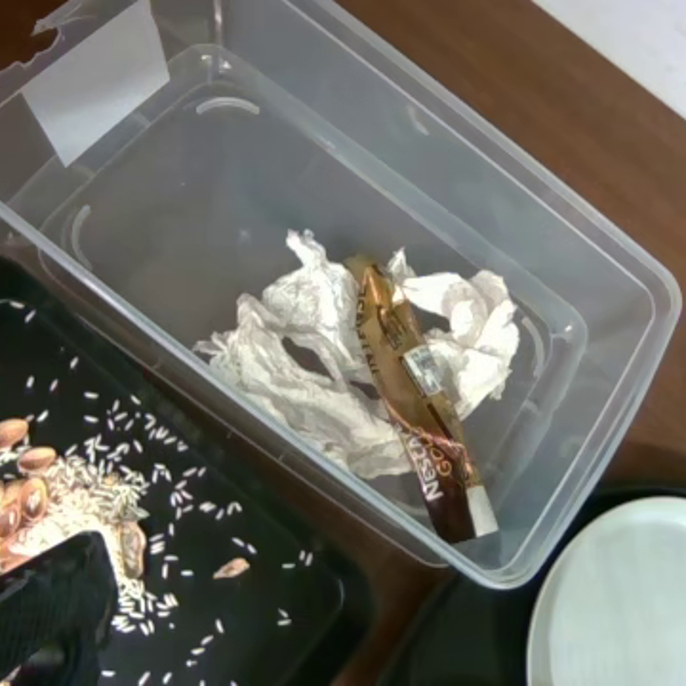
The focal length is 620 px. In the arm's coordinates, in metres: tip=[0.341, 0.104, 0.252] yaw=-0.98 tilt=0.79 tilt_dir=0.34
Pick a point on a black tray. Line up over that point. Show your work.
Black tray: at (284, 616)
Spot straight below the gripper: (298, 544)
Gap right in the image ≈ -0.005 m
Gap up in the image ≈ -0.036 m
Image right, in the arm's axes = (cos(yaw), sin(yaw)) = (cos(-0.98), sin(-0.98)) = (0.557, -0.830)
Image up, in the arm's axes = (-sin(yaw), cos(yaw)) = (0.830, 0.557)
Move = gap right × image right + gap up × image up = -0.005 × (0.557, -0.830) + (-0.036) × (0.830, 0.557) = (-0.033, -0.016) m
Target = tip + move = (0.341, 0.104) + (-0.033, -0.016) = (0.308, 0.088) m
Length of the move = √((-0.033)² + (-0.016)²) = 0.037 m
Lined up already (within 0.02 m)? 0.037 ≥ 0.02, so no
